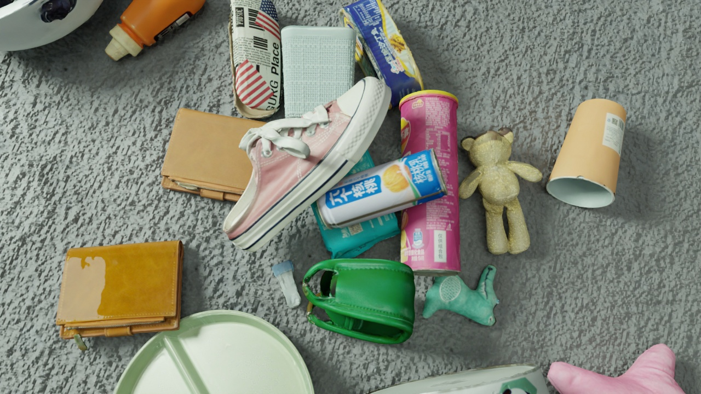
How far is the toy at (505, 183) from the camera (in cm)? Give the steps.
Opposite edges: (502, 127), (497, 255)
True size ≈ 15.8 cm
Size in the image = √((502 − 497)² + (255 − 127)²) = 128 px
Focal length ≈ 500 px
Distance = focal length × true size ÷ size in the image = 500 × 15.8 ÷ 128 = 61.7 cm
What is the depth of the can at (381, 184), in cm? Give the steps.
Opposite edges: (318, 211), (441, 171)
True size ≈ 13.9 cm
Size in the image = √((441 − 318)² + (211 − 171)²) = 129 px
Distance = focal length × true size ÷ size in the image = 500 × 13.9 ÷ 129 = 53.9 cm
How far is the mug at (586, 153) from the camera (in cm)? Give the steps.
Opposite edges: (615, 101), (573, 205)
True size ≈ 14.1 cm
Size in the image = √((615 − 573)² + (205 − 101)²) = 112 px
Distance = focal length × true size ÷ size in the image = 500 × 14.1 ÷ 112 = 62.9 cm
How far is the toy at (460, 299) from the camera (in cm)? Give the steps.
Opposite edges: (424, 301), (499, 301)
True size ≈ 9.0 cm
Size in the image = 499 − 424 = 75 px
Distance = focal length × true size ÷ size in the image = 500 × 9.0 ÷ 75 = 60.0 cm
